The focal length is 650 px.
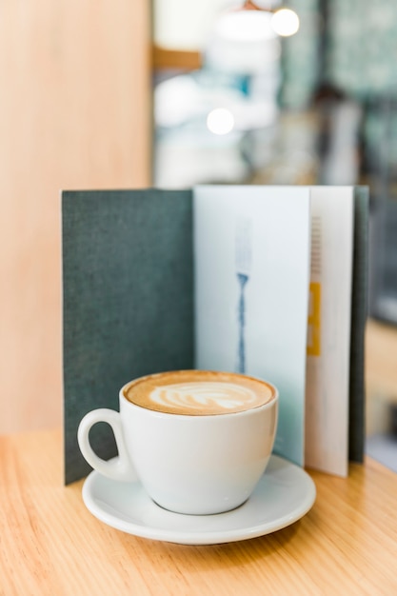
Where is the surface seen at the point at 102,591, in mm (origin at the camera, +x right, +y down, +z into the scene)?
(-61, 187, 413)

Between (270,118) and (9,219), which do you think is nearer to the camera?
(9,219)

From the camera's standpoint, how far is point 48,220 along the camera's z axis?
3.14ft

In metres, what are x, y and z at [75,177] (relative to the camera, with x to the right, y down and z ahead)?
(-0.18, -0.18, 0.96)

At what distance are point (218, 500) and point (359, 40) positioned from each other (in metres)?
2.70

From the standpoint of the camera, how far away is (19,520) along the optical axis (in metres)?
0.51

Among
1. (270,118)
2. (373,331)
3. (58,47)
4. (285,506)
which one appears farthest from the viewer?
(270,118)

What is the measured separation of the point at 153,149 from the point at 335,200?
1.75ft

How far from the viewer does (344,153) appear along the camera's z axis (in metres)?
2.77

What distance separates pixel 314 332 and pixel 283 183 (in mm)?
2333

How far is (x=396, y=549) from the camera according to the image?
1.52ft

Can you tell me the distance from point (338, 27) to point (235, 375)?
2.73 meters

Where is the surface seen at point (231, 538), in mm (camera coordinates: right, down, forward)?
(23, 165, 444)

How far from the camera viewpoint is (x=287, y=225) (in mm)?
567

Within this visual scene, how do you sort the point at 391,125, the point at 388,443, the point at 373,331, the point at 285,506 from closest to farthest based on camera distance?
the point at 285,506, the point at 388,443, the point at 373,331, the point at 391,125

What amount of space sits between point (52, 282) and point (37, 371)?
14 centimetres

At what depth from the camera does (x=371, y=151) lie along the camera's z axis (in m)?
2.61

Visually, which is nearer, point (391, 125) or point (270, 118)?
point (391, 125)

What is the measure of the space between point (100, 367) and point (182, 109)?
7.78 feet

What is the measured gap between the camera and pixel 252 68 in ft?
9.99

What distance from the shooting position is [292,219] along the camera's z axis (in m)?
0.56

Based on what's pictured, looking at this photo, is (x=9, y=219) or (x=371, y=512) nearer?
(x=371, y=512)

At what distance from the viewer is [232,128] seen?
3.01 meters
